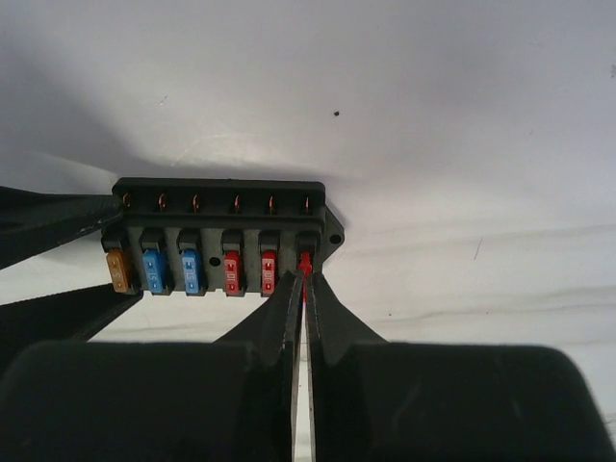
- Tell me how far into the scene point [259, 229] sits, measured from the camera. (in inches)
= 6.3
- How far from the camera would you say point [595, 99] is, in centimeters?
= 15.3
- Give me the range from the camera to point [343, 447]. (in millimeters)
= 48
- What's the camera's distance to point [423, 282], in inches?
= 8.0
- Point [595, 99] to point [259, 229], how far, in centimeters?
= 14.8
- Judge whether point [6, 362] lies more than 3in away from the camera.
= yep
